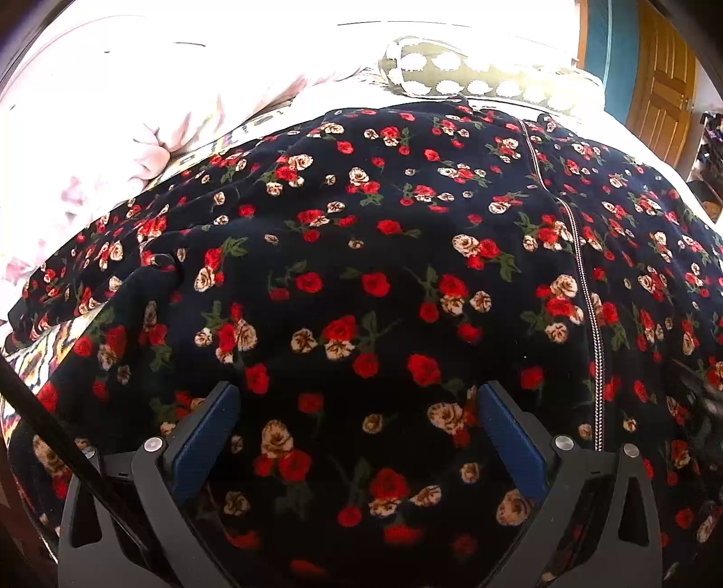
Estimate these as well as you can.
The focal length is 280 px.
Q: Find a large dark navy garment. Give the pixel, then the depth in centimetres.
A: [384, 253], 14 cm
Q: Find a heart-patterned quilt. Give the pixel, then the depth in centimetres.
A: There isn't a heart-patterned quilt in this view.
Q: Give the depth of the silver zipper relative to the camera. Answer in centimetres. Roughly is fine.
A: 13 cm
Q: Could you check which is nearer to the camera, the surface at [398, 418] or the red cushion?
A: I'd need a view that shows the red cushion, and this one doesn't.
